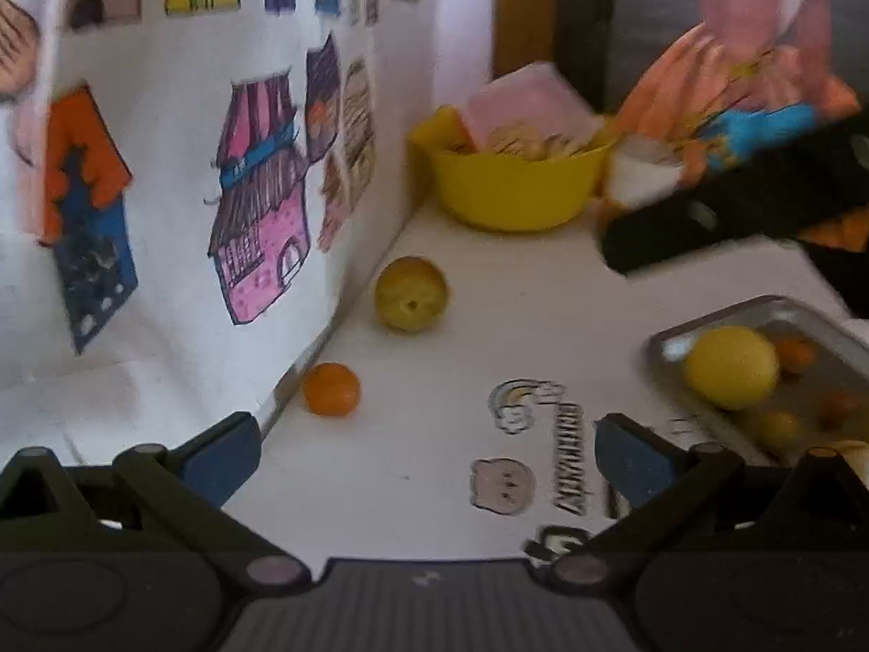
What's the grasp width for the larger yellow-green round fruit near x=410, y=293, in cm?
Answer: Best guess: 5.2 cm.
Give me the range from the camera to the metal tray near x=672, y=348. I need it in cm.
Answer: 35.1 cm or so.
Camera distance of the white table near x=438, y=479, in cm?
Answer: About 25.9 cm.
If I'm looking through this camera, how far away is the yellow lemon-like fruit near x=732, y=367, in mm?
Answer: Roughly 279 mm.
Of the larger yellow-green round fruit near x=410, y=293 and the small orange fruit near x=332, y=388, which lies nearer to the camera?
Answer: Pretty sure it's the small orange fruit.
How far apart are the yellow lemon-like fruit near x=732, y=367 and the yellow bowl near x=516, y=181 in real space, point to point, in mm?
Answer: The distance is about 260 mm.
